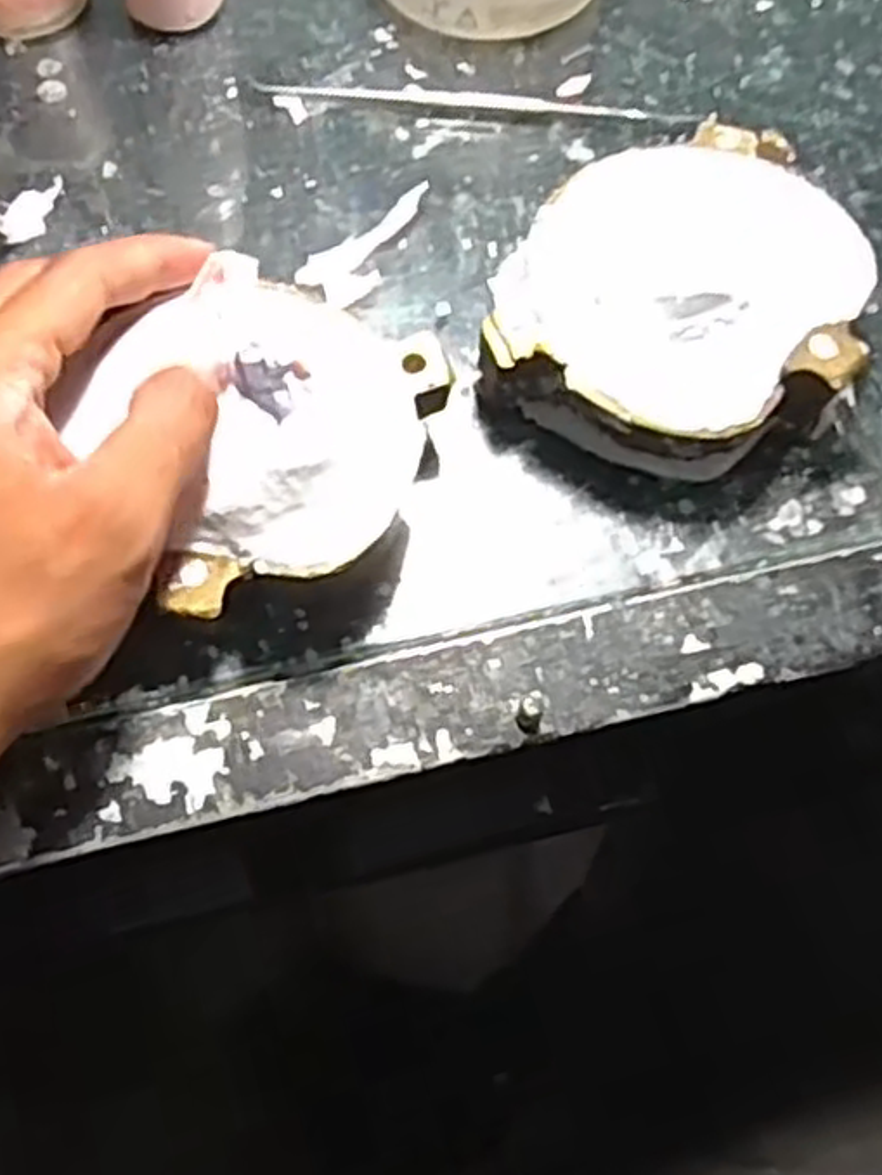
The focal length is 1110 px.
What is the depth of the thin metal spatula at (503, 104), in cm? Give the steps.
Endpoints: (251, 86), (699, 125)
Physical size ≈ 15.8 cm
Apparent size = √((699 − 251)² + (125 − 86)²) = 450 px
Distance = focal length × physical size ÷ apparent size = 1110 × 15.8 ÷ 450 = 39.0 cm
